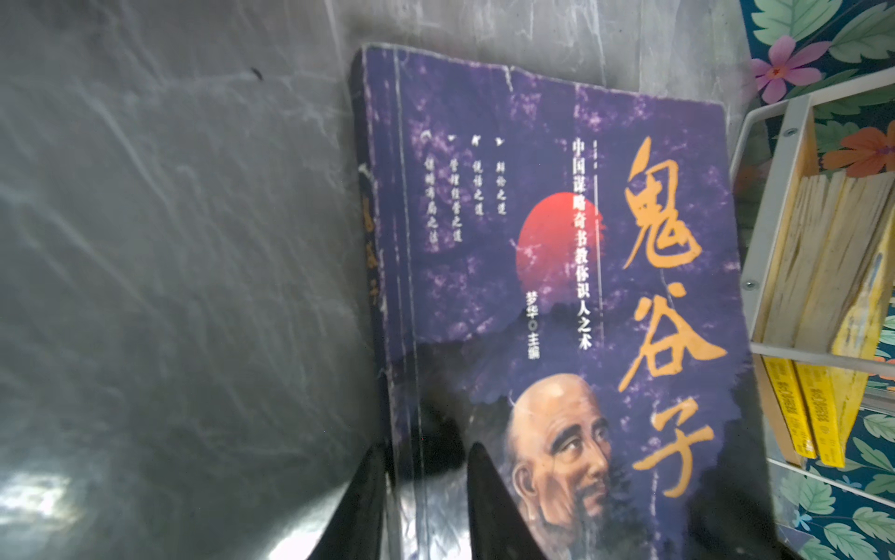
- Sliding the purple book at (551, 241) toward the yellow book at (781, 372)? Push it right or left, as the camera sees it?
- Right.
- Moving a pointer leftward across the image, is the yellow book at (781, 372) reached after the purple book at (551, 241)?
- No.
